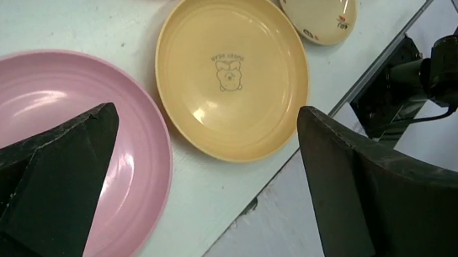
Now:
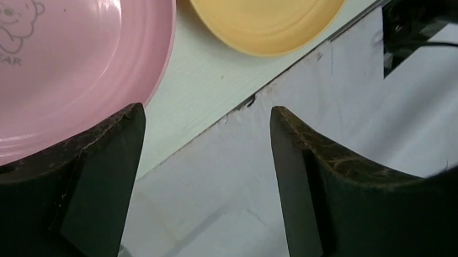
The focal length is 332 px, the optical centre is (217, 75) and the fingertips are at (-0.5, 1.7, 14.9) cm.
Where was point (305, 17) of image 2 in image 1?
[278, 123]
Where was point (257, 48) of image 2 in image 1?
[246, 156]
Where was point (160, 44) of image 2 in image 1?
[162, 177]
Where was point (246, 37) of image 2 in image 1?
[234, 150]
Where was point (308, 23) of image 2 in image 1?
[282, 127]
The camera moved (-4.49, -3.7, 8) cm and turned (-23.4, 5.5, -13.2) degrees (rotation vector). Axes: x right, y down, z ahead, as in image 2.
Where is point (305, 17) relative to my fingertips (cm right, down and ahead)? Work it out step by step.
Same point in image 1: (278, 123)
Lens distortion: small
With the camera's turn undone = (278, 123) rotated by (23.4, -5.5, 13.2) degrees = (249, -4)
Disparity in x = 249 - 305 = -56 px
Pixels from centre = 249 - 217 = 32 px
Depth = (focal length * move right - pixels from centre * move ahead) / disparity = (332 * (-4.49) - 32 * 8) / (-56) = (-1490.68 - 256) / (-56) = -1746.68 / (-56) = 31.2 cm
Right of the camera = (x - centre x) * depth / focal length = (305 - 217) * 31.2 / 332 = 8.3 cm
Down from the camera = (y - centre y) * depth / focal length = (17 - 75) * 31.2 / 332 = -5.5 cm
From the fingertips = (right, down, depth) - fingertips = (8.3, -5.5, 31.2) - (-0.5, 1.7, 14.9) = (8.8, -7.2, 16.3) cm
Between the fingers? no
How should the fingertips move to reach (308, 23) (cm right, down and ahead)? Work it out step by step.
Same point in image 1: (282, 127)
Lens distortion: small
With the camera's turn undone = (282, 127) rotated by (23.4, -5.5, 13.2) degrees = (252, 1)
Disparity in x = 252 - 308 = -56 px
Pixels from centre = 252 - 217 = 35 px
Depth = (focal length * move right - pixels from centre * move ahead) / disparity = (332 * (-4.49) - 35 * 8) / (-56) = (-1490.68 - 280) / (-56) = -1770.68 / (-56) = 31.6 cm
Right of the camera = (x - centre x) * depth / focal length = (308 - 217) * 31.6 / 332 = 8.7 cm
Down from the camera = (y - centre y) * depth / focal length = (23 - 75) * 31.6 / 332 = -4.9 cm
From the fingertips = (right, down, depth) - fingertips = (8.7, -4.9, 31.6) - (-0.5, 1.7, 14.9) = (9.2, -6.6, 16.7) cm
Between the fingers? no
